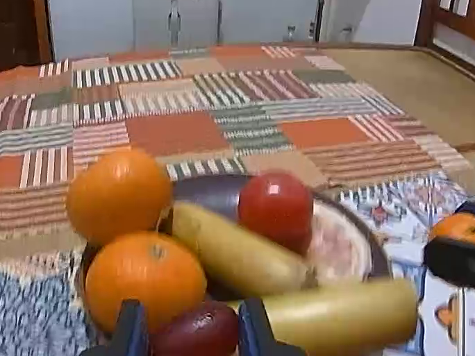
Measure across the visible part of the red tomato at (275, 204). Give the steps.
True span: about 4.8 cm
Opposite edges: (242, 188), (311, 222)
Span in the image = sqrt((311 - 242)^2 + (222 - 188)^2) = 77 px
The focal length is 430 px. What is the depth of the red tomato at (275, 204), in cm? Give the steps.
Depth = focal length * true span / span in the image = 430 * 4.8 / 77 = 26.8 cm
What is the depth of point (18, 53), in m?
2.354
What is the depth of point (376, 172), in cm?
72.8
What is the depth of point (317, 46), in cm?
136.3
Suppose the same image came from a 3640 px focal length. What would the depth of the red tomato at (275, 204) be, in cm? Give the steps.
Depth = focal length * true span / span in the image = 3640 * 4.8 / 77 = 226.9 cm
